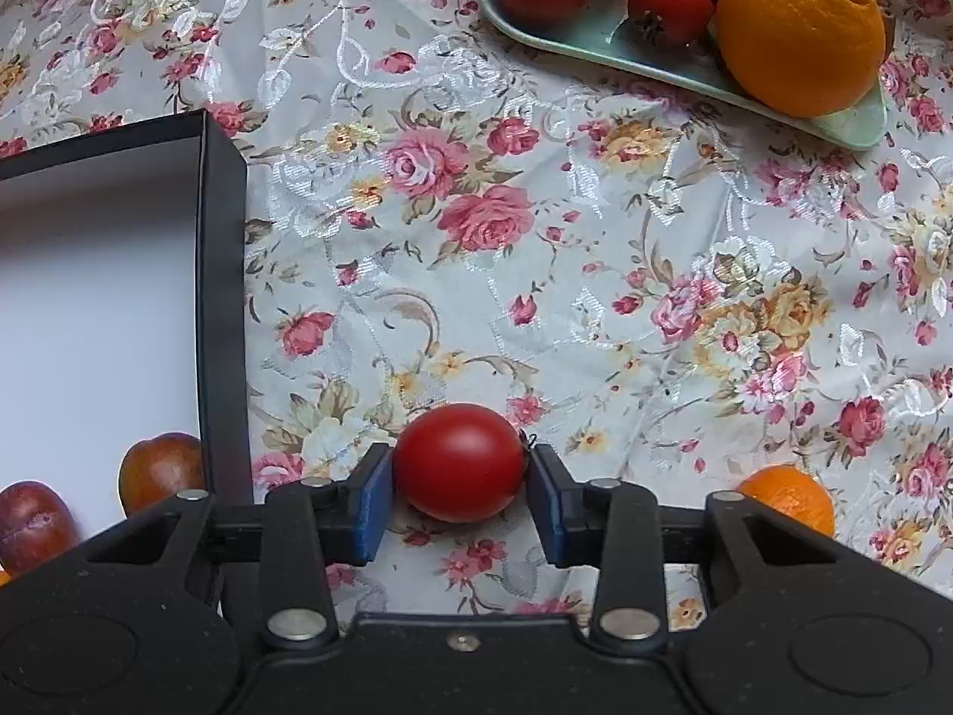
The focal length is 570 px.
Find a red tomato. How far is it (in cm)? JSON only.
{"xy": [458, 462], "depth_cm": 13.6}
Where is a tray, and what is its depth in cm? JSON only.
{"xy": [96, 332], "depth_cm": 16.5}
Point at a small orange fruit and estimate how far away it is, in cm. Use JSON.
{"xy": [782, 486], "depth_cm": 14.7}
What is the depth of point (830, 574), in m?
0.06
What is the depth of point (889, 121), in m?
0.20
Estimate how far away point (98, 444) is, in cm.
16.0
